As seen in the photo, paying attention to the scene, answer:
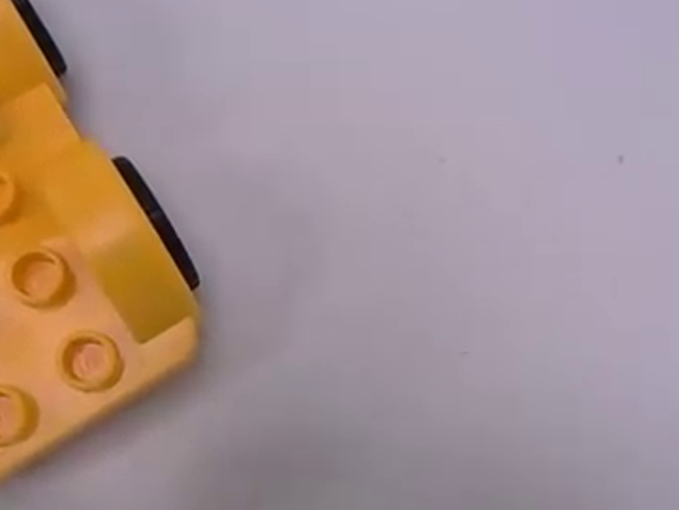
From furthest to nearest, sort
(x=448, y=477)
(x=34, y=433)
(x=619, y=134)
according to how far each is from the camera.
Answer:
(x=619, y=134), (x=448, y=477), (x=34, y=433)

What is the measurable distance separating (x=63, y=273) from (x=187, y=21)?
0.065 m

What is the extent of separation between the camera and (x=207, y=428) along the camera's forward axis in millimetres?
133

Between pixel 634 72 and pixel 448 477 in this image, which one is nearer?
pixel 448 477

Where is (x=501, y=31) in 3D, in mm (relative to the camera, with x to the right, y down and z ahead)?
(33, -46, 160)

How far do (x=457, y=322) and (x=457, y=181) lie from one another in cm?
2.8

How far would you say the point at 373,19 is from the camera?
0.514 feet

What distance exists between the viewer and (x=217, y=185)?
14.4 centimetres

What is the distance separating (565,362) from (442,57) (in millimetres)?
66

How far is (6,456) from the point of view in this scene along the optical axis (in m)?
0.110

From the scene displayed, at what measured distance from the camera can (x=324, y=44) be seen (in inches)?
6.07

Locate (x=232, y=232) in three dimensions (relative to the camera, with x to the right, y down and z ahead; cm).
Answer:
(-2.1, -0.4, 14.2)

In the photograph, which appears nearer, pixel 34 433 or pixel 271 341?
pixel 34 433

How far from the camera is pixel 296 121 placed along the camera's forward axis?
0.149 meters

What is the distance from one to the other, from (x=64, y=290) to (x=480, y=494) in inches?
3.25

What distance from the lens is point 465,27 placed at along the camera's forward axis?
0.159m

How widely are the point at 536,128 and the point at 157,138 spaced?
0.077 meters

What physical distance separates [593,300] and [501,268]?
0.019 m

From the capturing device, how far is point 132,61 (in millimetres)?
148

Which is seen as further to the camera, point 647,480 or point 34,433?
point 647,480

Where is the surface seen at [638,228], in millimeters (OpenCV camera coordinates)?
(60, -5, 153)

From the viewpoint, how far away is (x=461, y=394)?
5.52 inches

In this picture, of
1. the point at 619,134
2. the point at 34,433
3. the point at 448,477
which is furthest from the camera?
the point at 619,134
